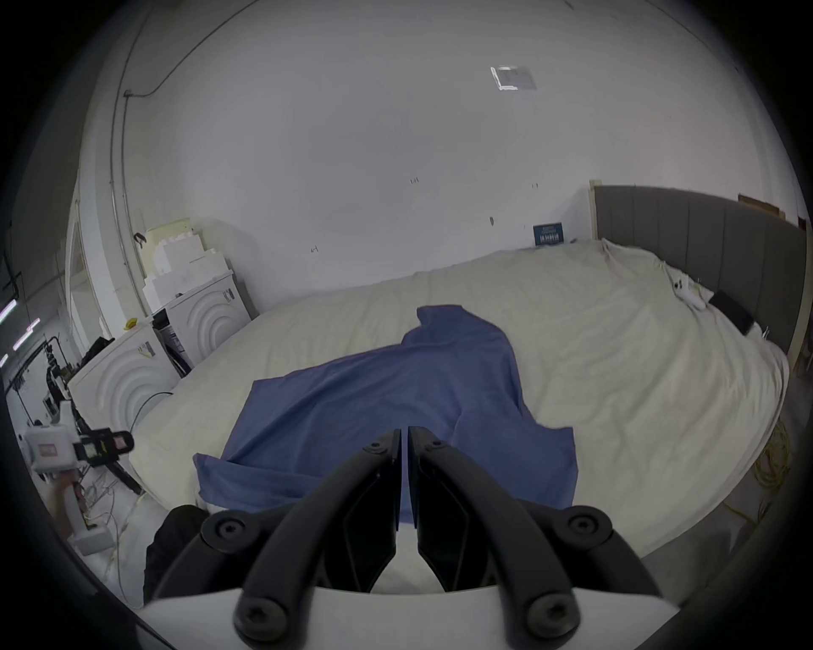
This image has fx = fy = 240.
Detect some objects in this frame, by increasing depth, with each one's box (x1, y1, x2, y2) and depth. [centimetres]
- blue cloth: [194, 306, 577, 522], 43.1 cm
- dark blue box: [533, 222, 564, 246], 109.6 cm
- white foam block: [182, 250, 229, 292], 117.0 cm

